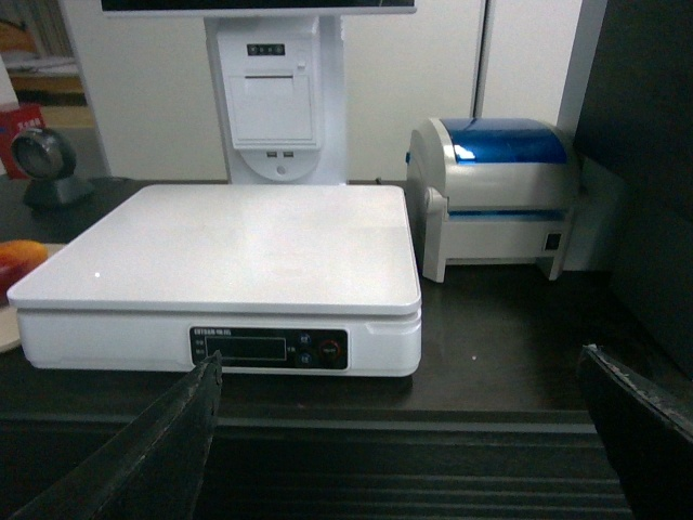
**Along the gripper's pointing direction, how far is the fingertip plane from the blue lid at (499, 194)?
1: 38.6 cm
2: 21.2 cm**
1: 38.6 cm

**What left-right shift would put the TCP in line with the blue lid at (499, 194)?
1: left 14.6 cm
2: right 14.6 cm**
2: right 14.6 cm

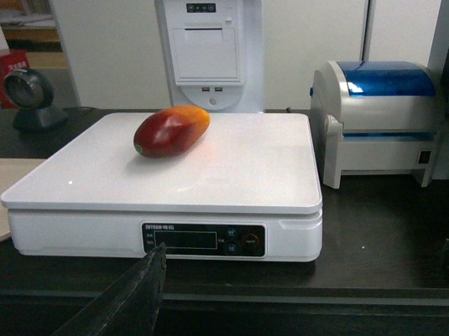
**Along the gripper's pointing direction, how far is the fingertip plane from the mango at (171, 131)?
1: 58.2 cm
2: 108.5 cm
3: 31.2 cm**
3: 31.2 cm

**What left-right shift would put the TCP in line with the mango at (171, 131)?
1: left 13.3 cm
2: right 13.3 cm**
1: left 13.3 cm

